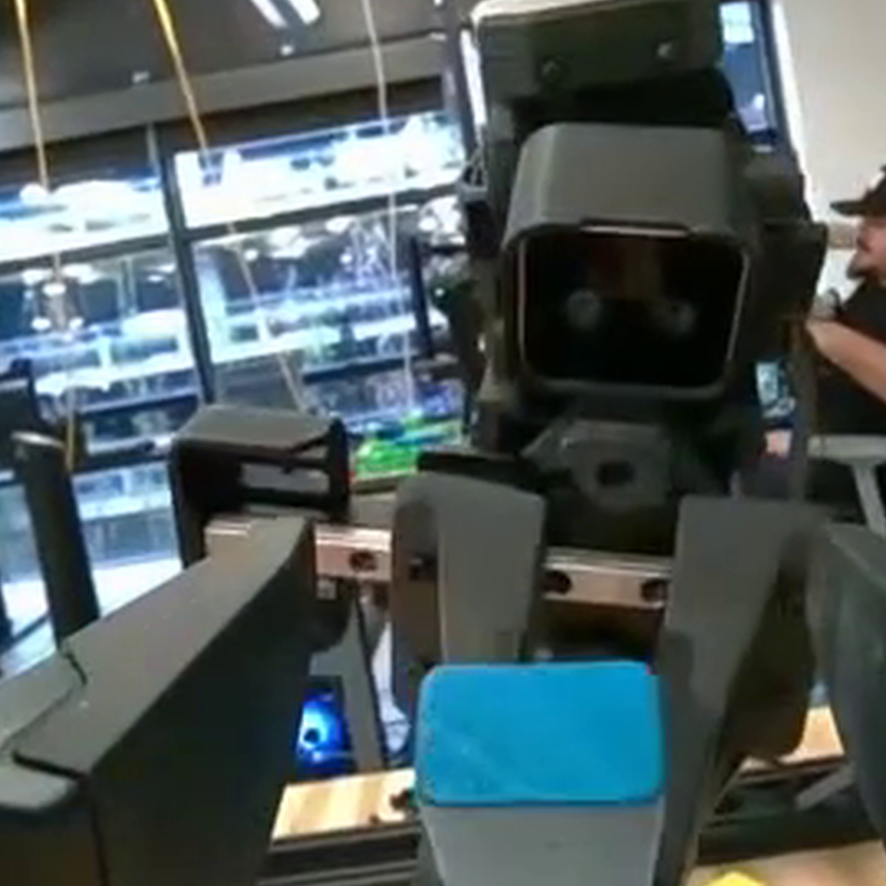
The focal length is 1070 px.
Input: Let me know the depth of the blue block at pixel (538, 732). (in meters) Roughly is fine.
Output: 0.11
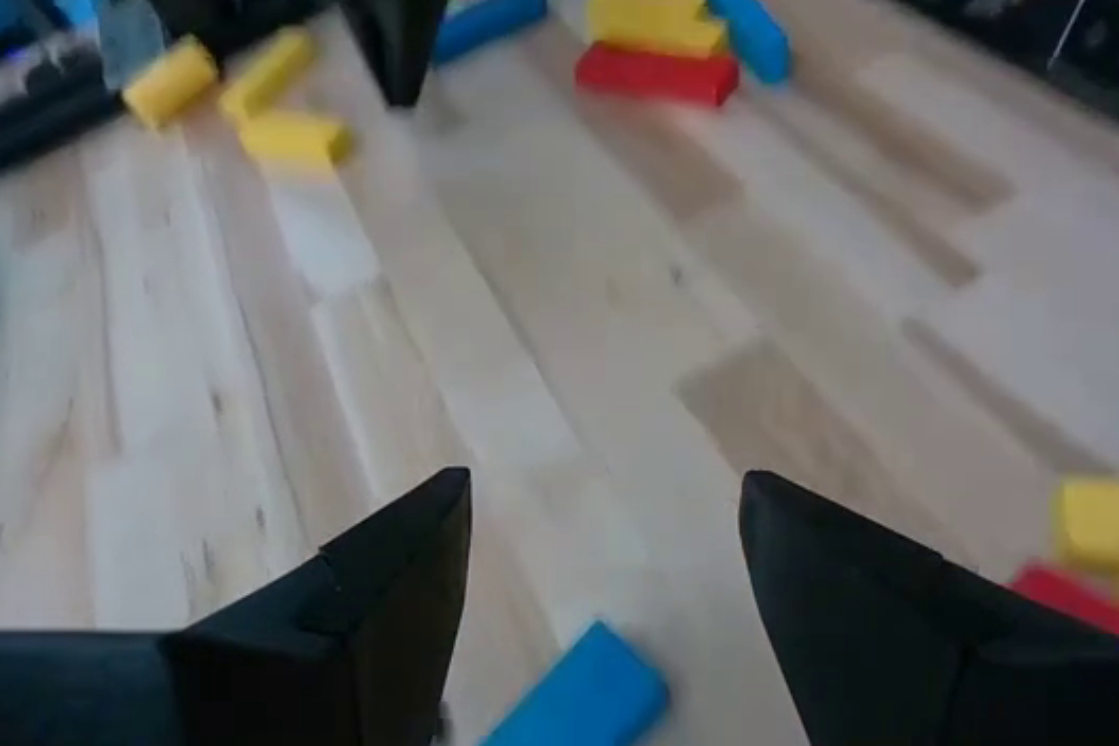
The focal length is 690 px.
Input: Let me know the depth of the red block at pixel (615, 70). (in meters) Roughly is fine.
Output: 0.39
